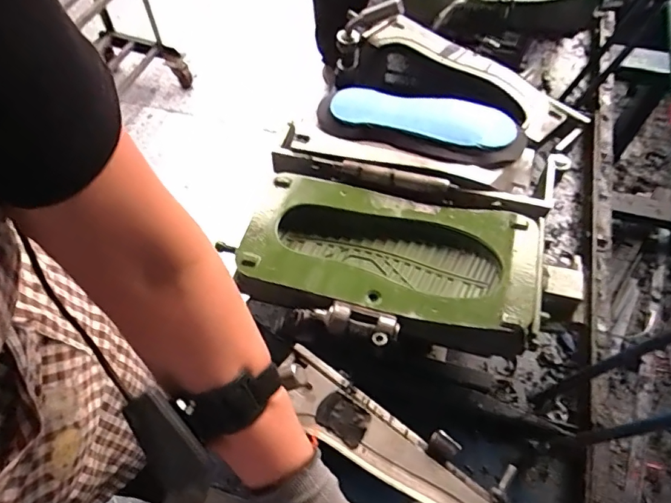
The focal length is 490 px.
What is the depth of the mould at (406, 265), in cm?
58.0
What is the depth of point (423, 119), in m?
0.643
